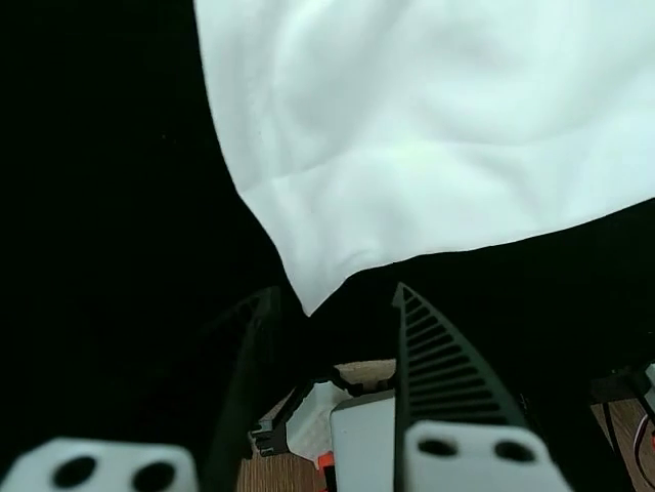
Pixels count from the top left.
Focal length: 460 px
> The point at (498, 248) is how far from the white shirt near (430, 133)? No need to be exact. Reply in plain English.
I get 7 cm.
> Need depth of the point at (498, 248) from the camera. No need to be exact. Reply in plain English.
Roughly 19 cm from the viewpoint.
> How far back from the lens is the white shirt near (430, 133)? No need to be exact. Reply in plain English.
About 15 cm from the camera.
